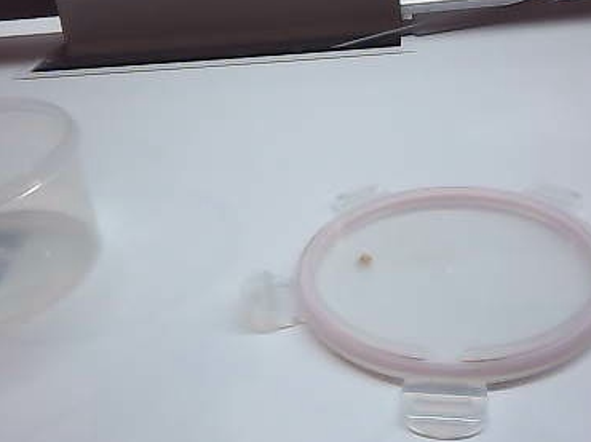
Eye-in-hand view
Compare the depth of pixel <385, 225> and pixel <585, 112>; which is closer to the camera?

Pixel <385, 225> is the nearer one.

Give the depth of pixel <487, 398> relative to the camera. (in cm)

Approximately 29.1 centimeters.

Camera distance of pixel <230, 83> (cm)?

Around 65.0 centimeters.

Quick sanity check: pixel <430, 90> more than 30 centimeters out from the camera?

Yes

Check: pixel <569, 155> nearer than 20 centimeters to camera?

No

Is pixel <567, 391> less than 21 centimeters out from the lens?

No

